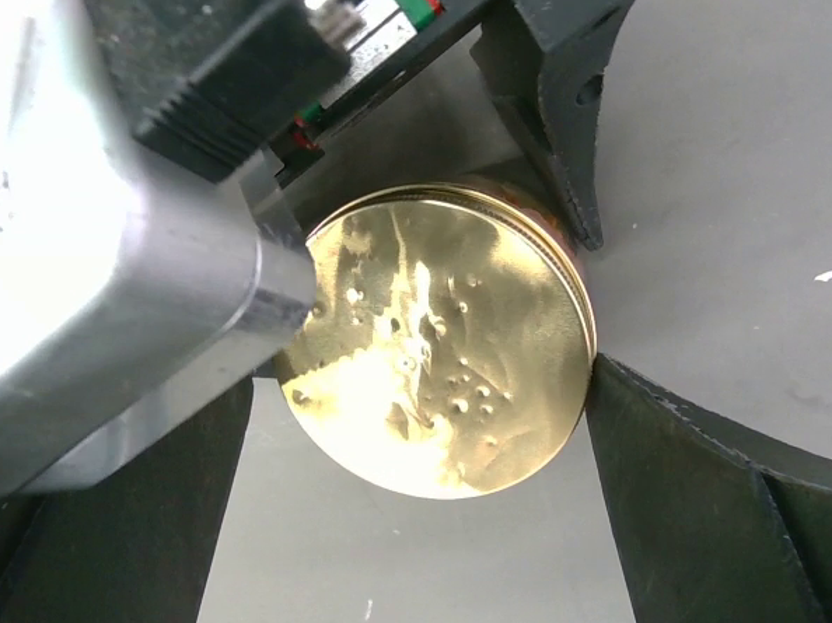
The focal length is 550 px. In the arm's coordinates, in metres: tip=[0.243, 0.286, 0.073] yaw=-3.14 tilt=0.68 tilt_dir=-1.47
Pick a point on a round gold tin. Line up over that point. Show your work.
Round gold tin: at (436, 367)
Going straight down, the gripper lands at: (414, 368)
Offset right in the image ~ 0.007 m
Offset up in the image ~ 0.005 m
Image right, in the arm's axes = (cos(yaw), sin(yaw)) = (cos(-3.14), sin(-3.14)) = (-1.000, -0.002)
Image up, in the arm's axes = (-sin(yaw), cos(yaw)) = (0.002, -1.000)
Move = offset right * image right + offset up * image up = 0.007 * (-1.000, -0.002) + 0.005 * (0.002, -1.000) = (-0.007, -0.005) m
Goal = tip + move = (0.243, 0.286) + (-0.007, -0.005) = (0.236, 0.281) m
Length of the move = sqrt((-0.007)**2 + (-0.005)**2) = 0.009 m
Lined up before moving (within 0.02 m)? 0.009 < 0.02, so yes
